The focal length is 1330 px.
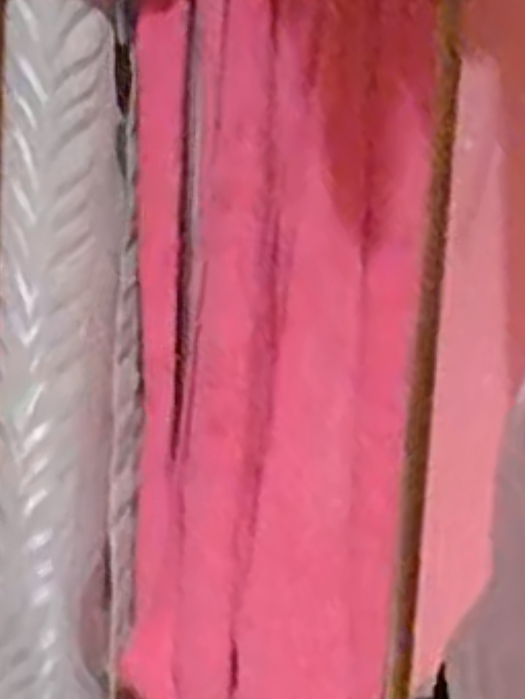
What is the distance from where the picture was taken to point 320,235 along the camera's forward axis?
77.5 centimetres

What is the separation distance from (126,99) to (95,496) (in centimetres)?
23.5

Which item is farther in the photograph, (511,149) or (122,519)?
(511,149)

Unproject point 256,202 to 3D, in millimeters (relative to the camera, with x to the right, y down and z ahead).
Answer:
(-4, -83, 758)

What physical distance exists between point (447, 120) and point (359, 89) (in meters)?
0.07

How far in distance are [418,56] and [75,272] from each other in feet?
0.82

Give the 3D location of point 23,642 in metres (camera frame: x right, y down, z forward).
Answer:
(-0.139, 0.171, 0.759)

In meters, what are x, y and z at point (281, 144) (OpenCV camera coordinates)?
(0.010, -0.117, 0.770)

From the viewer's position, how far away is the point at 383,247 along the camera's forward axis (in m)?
0.80

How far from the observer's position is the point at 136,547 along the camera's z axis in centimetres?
79.2

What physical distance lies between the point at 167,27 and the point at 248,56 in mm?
59

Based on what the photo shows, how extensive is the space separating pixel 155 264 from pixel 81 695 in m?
0.26

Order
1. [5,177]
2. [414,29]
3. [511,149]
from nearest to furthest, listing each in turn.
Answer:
[5,177], [414,29], [511,149]

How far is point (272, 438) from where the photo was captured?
2.480 ft

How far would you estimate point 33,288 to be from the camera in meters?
0.75

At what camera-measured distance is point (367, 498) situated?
780mm

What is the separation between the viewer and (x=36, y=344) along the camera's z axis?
2.483 ft

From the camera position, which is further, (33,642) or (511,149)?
(511,149)

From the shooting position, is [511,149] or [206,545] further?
[511,149]

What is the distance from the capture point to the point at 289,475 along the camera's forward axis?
0.76 meters

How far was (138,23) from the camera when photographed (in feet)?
2.56

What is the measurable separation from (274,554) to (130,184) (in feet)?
0.77

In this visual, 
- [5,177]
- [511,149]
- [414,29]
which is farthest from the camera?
[511,149]
